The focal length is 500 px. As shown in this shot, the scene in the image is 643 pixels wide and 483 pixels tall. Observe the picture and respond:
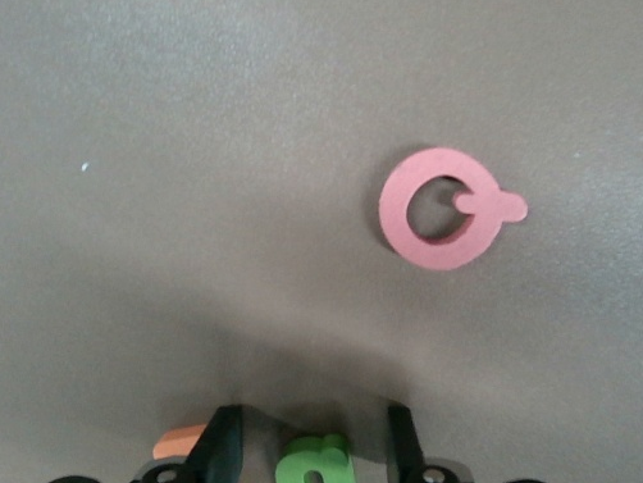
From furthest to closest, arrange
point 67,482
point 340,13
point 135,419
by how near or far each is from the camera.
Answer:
point 135,419
point 340,13
point 67,482

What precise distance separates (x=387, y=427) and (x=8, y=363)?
123 millimetres

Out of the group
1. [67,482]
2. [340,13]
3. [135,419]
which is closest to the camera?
[67,482]

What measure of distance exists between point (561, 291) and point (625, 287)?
0.02m

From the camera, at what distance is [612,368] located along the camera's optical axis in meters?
0.14

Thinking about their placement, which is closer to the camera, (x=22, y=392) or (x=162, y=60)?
(x=162, y=60)

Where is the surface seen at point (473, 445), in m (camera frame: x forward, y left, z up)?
(0.150, -0.047, -0.064)

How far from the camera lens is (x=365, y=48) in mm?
135

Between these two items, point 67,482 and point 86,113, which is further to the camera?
point 86,113

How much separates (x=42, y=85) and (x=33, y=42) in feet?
0.04

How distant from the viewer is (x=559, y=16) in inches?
5.06

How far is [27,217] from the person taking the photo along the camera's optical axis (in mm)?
152

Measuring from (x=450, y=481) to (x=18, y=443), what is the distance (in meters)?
0.14

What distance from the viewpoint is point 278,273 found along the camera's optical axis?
0.15 meters

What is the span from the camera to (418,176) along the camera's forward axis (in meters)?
0.13

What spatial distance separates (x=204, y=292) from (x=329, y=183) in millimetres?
50

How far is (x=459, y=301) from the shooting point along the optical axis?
0.469 feet

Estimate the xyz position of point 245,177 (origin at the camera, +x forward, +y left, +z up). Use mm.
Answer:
(144, 22, 18)

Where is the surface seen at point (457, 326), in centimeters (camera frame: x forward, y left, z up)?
(14.4, -4.0, -2.5)

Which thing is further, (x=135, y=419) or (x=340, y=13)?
(x=135, y=419)

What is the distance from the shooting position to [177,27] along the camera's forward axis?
139 mm

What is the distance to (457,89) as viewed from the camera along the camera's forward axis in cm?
13.4
